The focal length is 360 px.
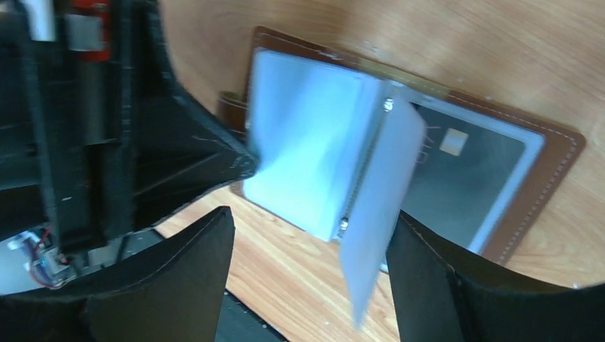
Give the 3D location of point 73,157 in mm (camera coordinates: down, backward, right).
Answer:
(-4, -107, -68)

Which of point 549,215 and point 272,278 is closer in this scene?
point 549,215

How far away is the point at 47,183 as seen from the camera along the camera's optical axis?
4.21 inches

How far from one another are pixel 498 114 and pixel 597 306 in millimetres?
131

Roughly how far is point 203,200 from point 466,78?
178 millimetres

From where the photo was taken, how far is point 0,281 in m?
0.378

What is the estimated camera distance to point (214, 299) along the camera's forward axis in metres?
0.120

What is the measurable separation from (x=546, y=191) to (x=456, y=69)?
0.222 ft

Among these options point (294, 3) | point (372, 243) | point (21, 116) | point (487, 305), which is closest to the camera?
point (487, 305)

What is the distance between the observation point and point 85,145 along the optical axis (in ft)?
0.355

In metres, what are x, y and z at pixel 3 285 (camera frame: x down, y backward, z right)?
(0.120, -0.378, -0.313)

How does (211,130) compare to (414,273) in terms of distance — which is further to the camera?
(211,130)

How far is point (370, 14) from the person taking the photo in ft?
0.537

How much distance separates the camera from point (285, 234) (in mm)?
228

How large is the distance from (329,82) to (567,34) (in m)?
0.096

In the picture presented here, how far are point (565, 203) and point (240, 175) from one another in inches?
6.16

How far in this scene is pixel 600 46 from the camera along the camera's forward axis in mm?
133

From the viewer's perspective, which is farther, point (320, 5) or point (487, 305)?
point (320, 5)

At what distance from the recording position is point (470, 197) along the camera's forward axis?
17.0cm

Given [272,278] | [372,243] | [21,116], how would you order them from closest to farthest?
[21,116] < [372,243] < [272,278]

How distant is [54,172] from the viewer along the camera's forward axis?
10.6 cm

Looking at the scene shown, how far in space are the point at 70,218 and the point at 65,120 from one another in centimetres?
3.8

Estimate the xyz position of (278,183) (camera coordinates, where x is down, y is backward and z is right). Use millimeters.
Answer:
(7, -204, -14)
